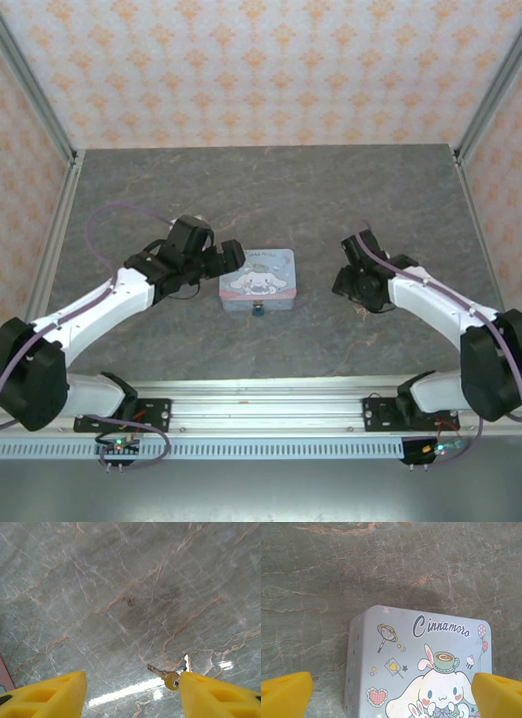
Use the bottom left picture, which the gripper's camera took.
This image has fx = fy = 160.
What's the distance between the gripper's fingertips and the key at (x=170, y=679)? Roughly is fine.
about 0.05 metres
